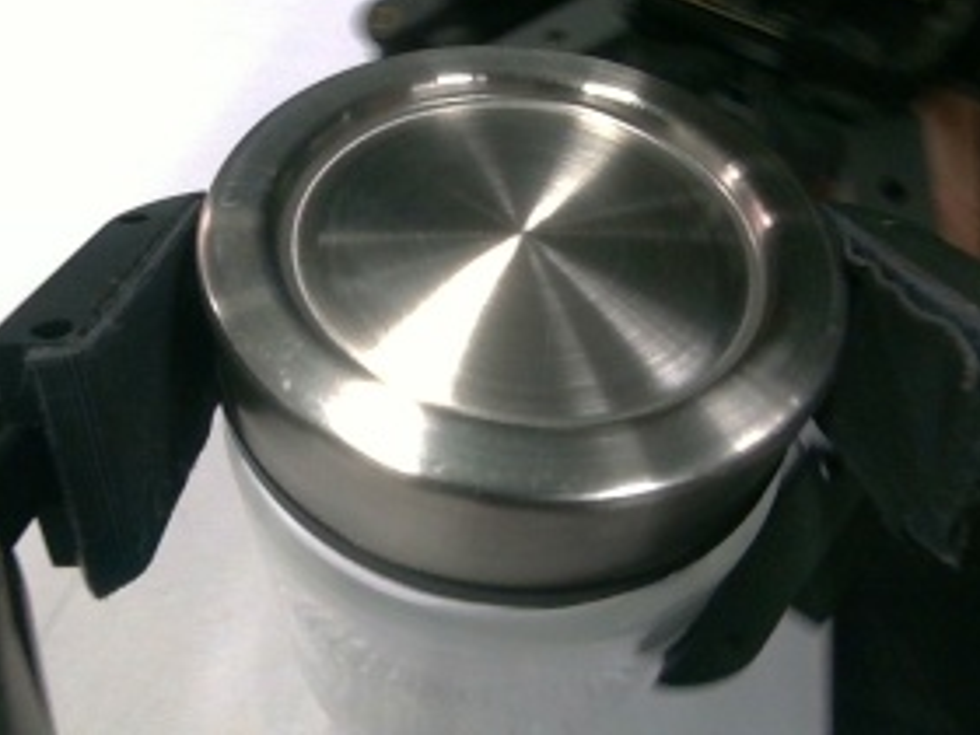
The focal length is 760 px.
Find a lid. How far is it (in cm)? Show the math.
Location: (523, 274)
Endpoints: (218, 318), (841, 318)
Size in the image = 841 - 218 = 623 px
Actual size: about 6.5 cm
Depth = focal length * actual size / size in the image = 760 * 6.5 / 623 = 7.9 cm
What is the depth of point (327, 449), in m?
0.072
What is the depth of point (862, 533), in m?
0.107
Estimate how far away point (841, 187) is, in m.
0.107
